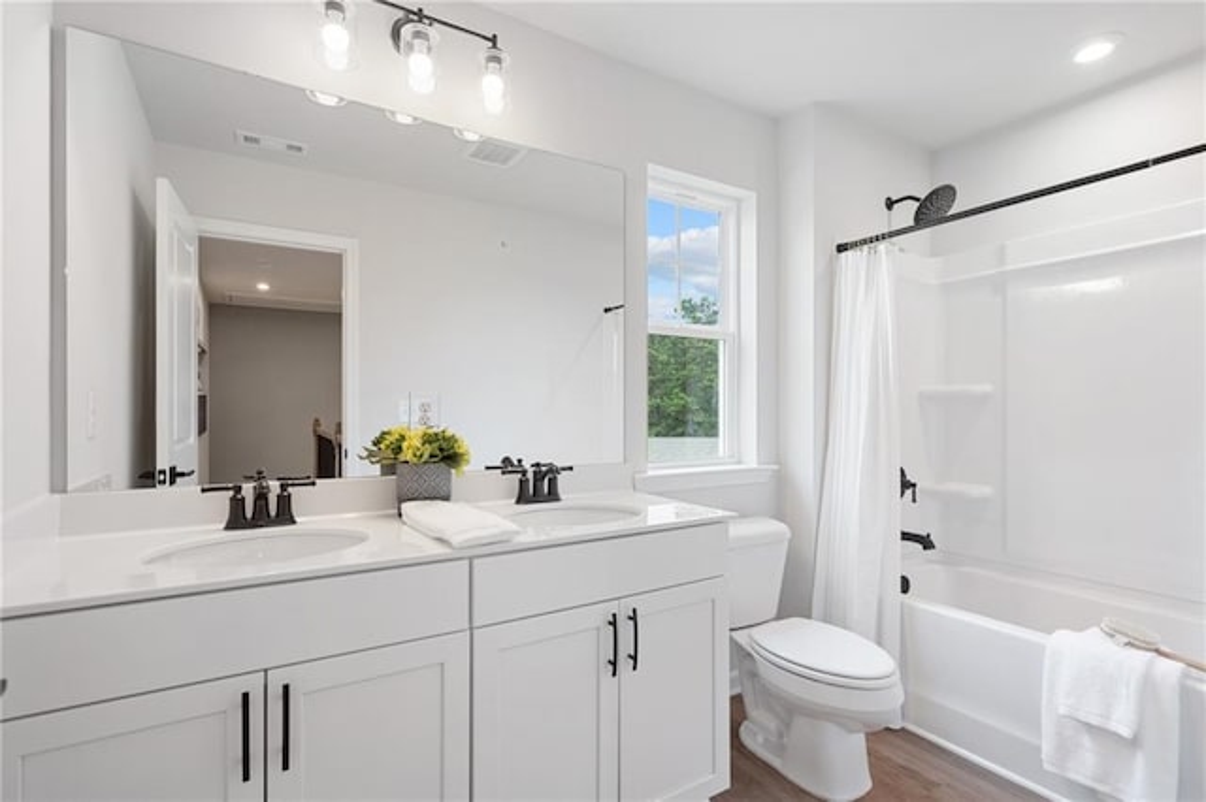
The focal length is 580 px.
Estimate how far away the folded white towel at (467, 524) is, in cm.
135.7
